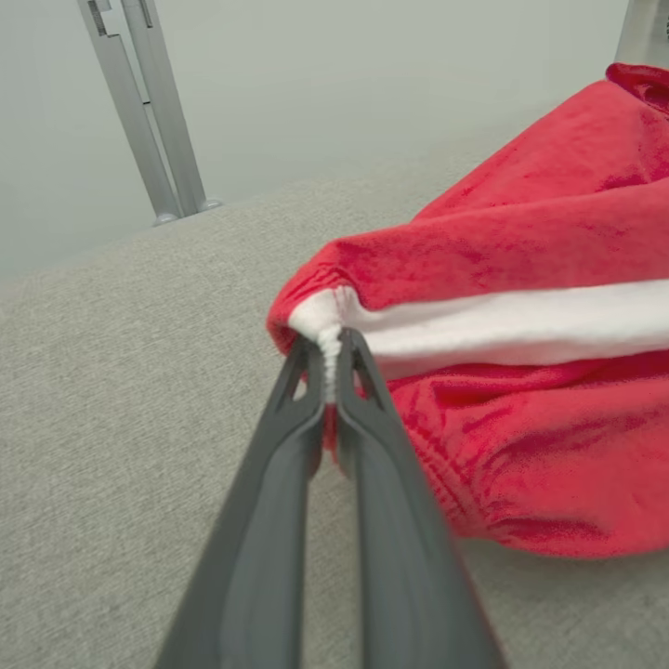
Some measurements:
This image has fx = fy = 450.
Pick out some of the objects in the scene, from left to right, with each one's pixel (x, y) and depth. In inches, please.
1. metal post: [111, 52], 20.9 in
2. metal post: [157, 47], 21.6 in

